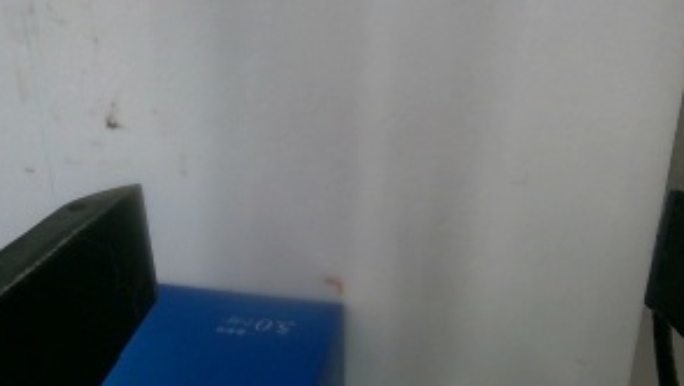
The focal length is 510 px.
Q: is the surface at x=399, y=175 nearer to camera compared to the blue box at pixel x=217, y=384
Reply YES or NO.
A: NO.
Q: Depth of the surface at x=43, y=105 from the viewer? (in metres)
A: 0.257
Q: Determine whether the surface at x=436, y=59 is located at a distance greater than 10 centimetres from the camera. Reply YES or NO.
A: YES.
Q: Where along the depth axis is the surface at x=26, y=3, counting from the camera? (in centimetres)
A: 24.2
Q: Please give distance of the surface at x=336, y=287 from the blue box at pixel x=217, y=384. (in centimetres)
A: 7.9
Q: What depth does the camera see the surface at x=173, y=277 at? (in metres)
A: 0.271
